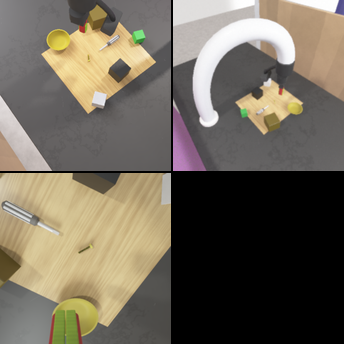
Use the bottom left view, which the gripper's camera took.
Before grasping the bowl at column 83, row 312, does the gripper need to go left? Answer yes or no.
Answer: No.
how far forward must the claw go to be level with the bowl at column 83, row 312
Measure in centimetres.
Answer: Around 10.8 centimetres.
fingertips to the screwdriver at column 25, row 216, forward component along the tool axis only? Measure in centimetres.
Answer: Around 10.3 centimetres.
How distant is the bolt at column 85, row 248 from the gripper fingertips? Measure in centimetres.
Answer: Around 11.8 centimetres.
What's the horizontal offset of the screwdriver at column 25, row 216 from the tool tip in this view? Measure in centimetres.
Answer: 5.2 centimetres left.
